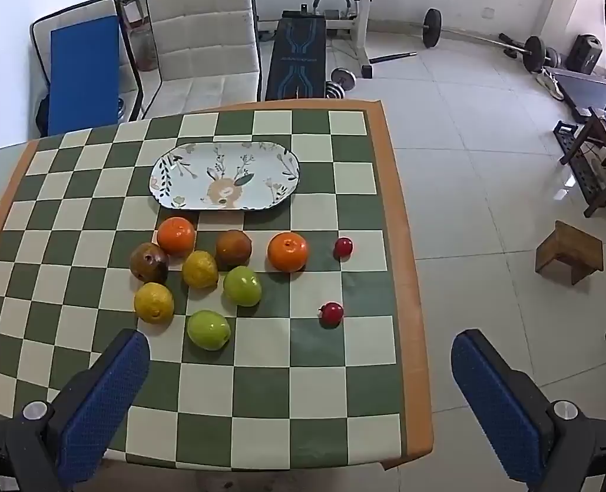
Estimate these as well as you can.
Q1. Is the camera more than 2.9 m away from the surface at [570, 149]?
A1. No.

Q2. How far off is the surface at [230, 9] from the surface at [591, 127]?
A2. 1.93 m.

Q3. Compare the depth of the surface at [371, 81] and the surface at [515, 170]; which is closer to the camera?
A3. The surface at [515, 170].

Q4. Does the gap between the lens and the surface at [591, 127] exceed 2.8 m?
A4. No.

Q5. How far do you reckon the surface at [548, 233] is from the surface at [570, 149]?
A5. 0.68 m.

